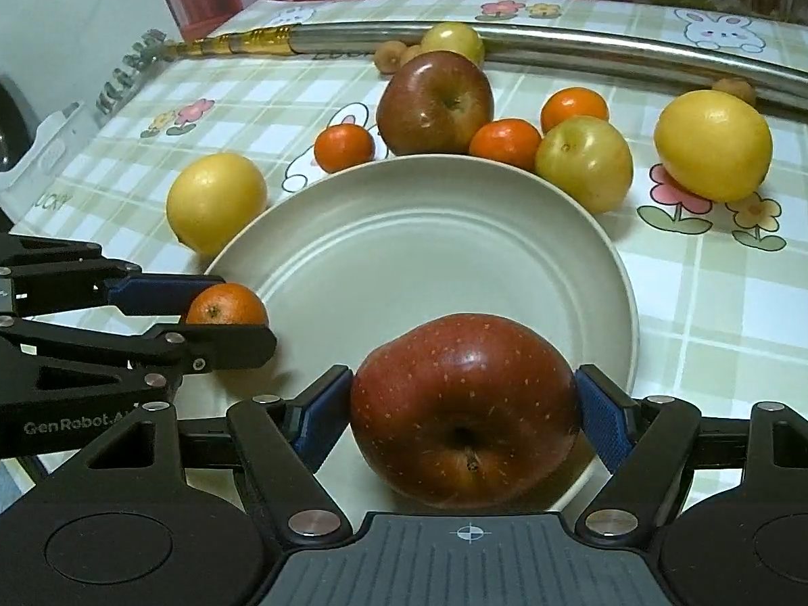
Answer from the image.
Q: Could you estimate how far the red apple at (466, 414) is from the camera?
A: Approximately 11.6 cm
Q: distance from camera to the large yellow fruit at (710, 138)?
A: Approximately 21.4 cm
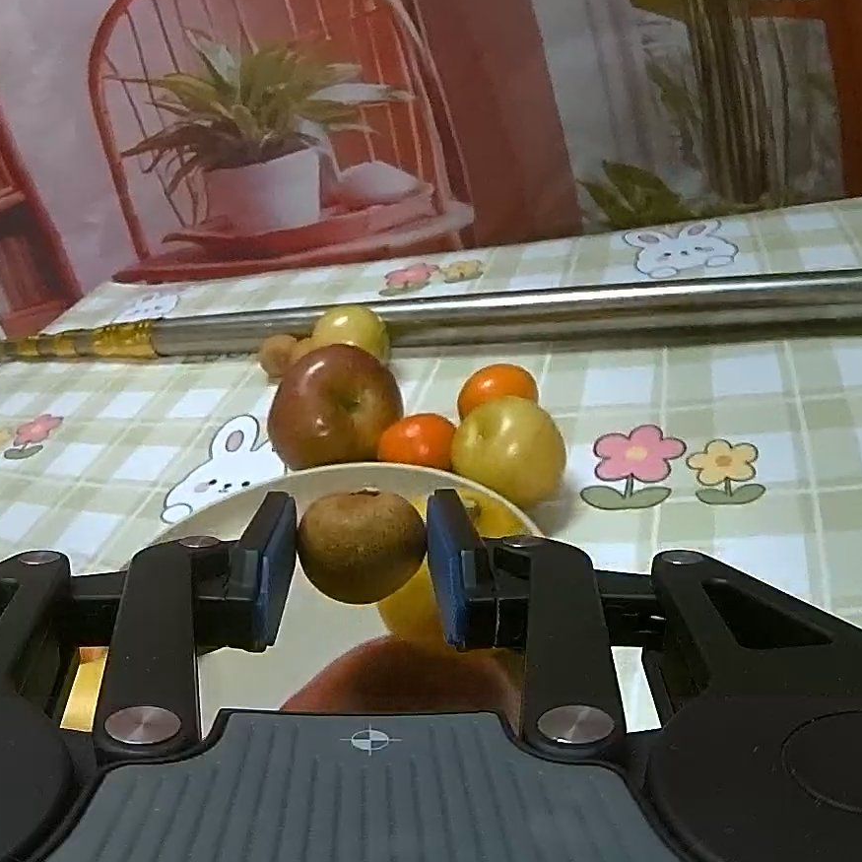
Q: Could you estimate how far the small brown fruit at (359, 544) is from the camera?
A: Approximately 12.7 cm
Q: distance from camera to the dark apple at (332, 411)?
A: Approximately 33.6 cm
